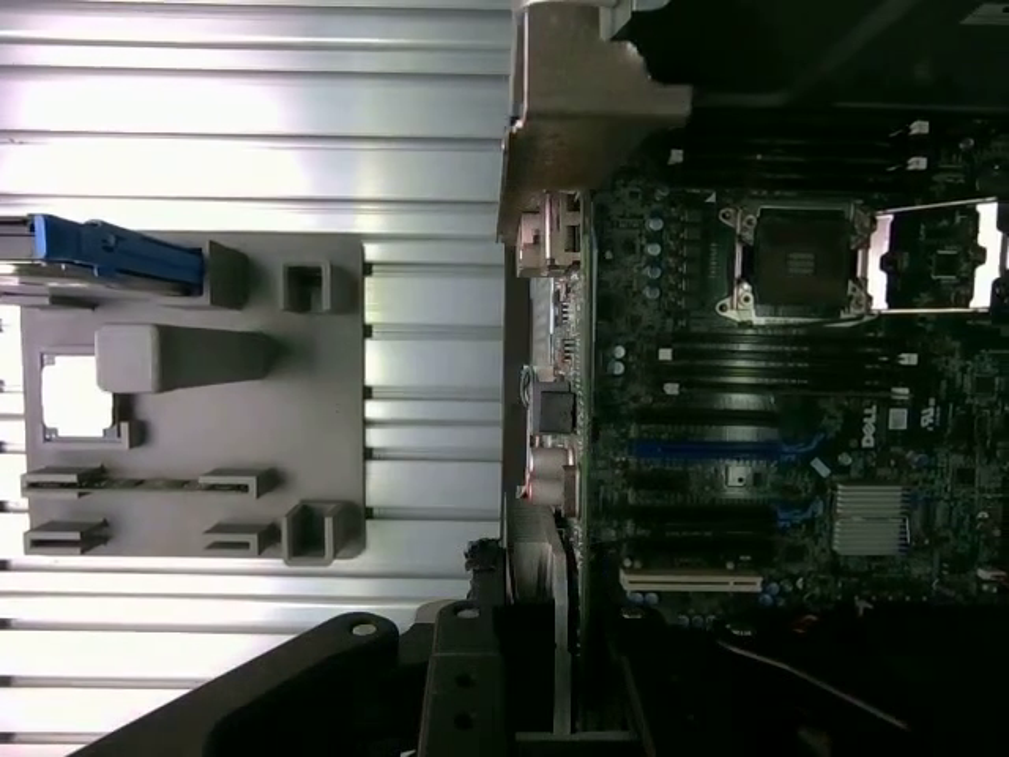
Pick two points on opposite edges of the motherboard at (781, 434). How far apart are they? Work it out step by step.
True size ≈ 29.9 cm
Edge pixels: (781, 120), (781, 606)
Apparent size = 606 − 120 = 486 px
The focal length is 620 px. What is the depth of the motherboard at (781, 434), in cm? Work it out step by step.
Distance = focal length × true size ÷ apparent size = 620 × 29.9 ÷ 486 = 38.1 cm
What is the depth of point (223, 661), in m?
0.41
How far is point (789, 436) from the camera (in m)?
0.38
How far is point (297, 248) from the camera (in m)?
0.39
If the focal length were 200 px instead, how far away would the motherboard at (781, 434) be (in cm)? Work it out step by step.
Distance = focal length × true size ÷ apparent size = 200 × 29.9 ÷ 486 = 12.3 cm
